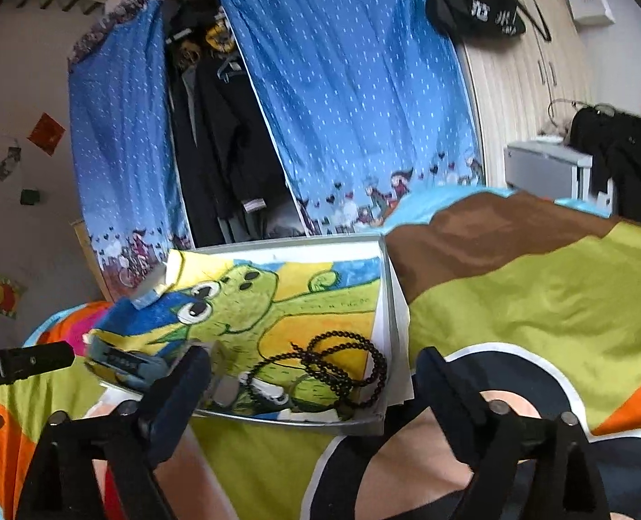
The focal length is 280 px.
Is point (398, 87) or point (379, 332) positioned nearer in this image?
point (379, 332)

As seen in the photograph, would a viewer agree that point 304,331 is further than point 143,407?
Yes

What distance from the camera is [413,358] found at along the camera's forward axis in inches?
9.38

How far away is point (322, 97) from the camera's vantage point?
78.6 centimetres

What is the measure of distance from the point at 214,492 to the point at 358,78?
98.3 centimetres

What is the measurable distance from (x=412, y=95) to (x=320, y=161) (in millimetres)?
365

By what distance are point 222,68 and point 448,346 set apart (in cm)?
108.5

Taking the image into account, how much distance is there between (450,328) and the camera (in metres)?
0.243

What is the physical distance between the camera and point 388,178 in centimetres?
84.6

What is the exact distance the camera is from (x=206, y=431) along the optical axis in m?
0.203

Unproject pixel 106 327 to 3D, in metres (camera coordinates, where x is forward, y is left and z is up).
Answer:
(0.286, 0.284, -0.087)

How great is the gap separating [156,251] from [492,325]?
3.835ft

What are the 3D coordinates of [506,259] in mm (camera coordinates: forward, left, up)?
(283, -222, 3)

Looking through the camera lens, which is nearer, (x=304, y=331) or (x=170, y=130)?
(x=304, y=331)

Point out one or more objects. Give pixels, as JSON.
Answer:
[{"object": "black bag", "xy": [474, 5]}, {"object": "black bead string", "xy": [342, 361]}]

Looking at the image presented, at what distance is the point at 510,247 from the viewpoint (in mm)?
296

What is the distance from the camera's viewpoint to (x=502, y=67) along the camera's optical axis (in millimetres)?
657

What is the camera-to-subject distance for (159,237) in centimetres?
100.3
